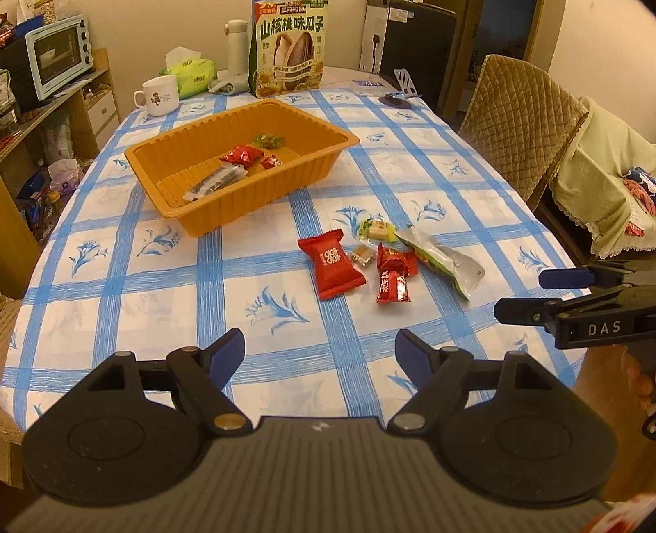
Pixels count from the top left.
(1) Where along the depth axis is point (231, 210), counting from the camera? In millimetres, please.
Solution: 339 mm.
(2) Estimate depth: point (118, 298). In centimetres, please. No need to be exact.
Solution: 27 cm.
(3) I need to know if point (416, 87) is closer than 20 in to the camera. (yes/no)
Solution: No.
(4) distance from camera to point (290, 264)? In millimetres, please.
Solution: 324 mm.
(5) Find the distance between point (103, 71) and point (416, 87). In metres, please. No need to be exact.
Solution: 1.39 m.
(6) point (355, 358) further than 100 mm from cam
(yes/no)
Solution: Yes.
